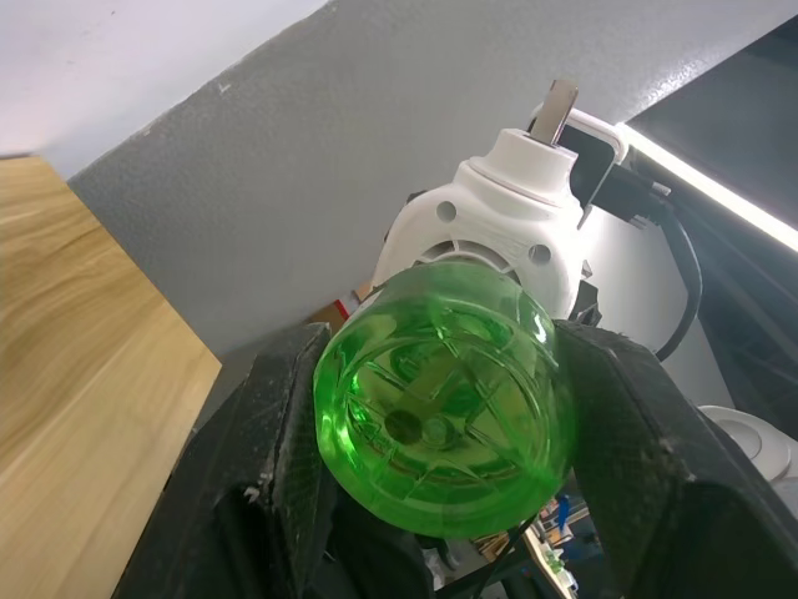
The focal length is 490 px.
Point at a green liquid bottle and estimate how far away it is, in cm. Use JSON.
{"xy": [444, 412], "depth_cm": 8.2}
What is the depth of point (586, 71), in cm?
71.5
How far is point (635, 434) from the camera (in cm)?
6.4
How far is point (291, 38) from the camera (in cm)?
61.6
